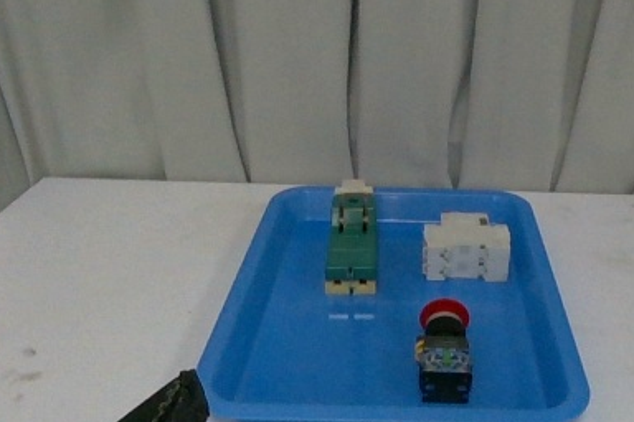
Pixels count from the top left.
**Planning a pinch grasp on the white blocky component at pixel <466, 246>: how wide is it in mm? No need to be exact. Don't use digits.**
seventy-five millimetres

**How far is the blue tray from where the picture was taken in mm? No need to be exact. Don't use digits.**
five hundred eight millimetres

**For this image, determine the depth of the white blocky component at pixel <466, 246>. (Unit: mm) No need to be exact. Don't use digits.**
five hundred eighty millimetres

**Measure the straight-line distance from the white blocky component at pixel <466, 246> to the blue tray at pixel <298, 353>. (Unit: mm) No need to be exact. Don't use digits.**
one hundred seventy-five millimetres

